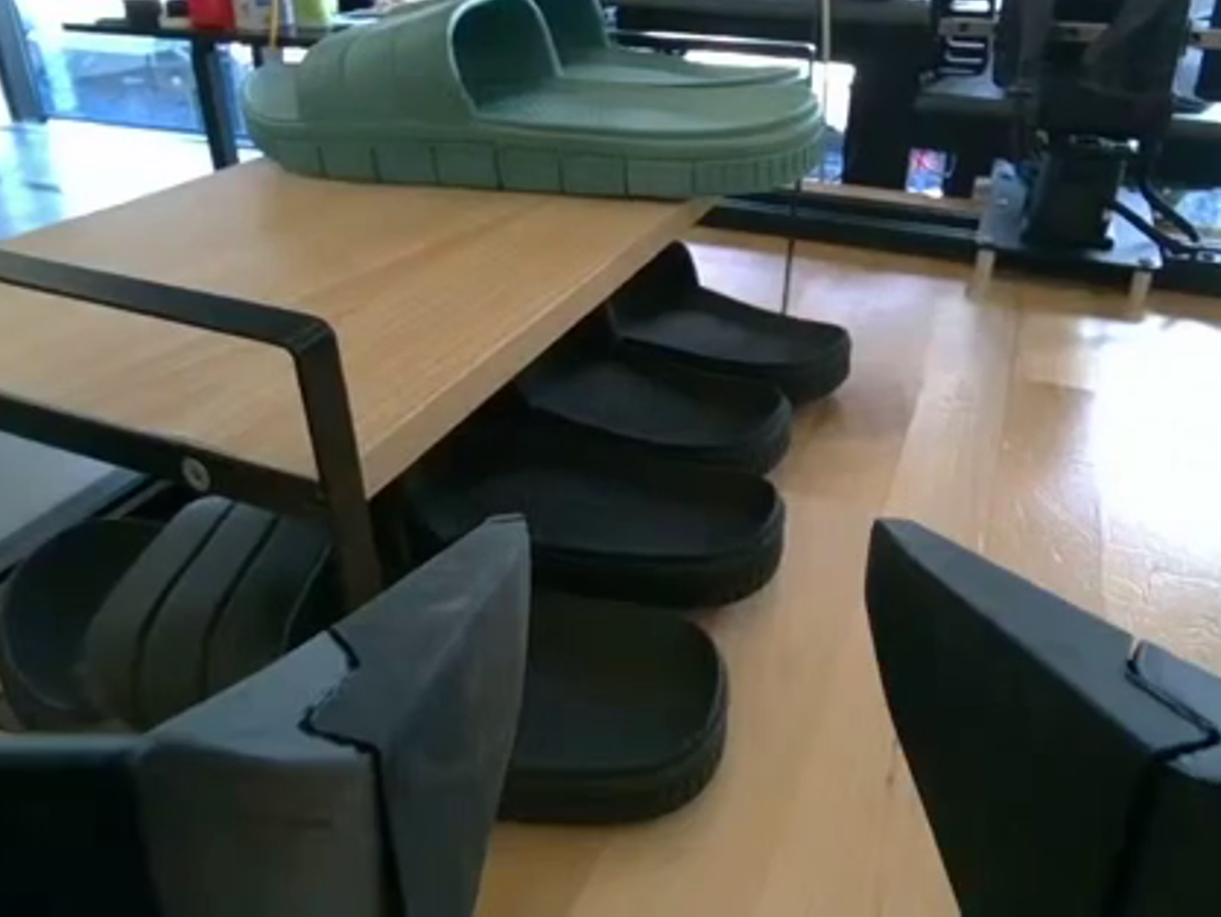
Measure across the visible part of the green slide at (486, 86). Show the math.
True size ≈ 23.8 cm
Edge pixels: (253, 73), (816, 106)
Size in pixels = √((816 − 253)² + (106 − 73)²) = 564 px
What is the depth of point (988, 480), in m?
0.452
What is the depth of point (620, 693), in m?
0.307
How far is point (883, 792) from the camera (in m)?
0.292
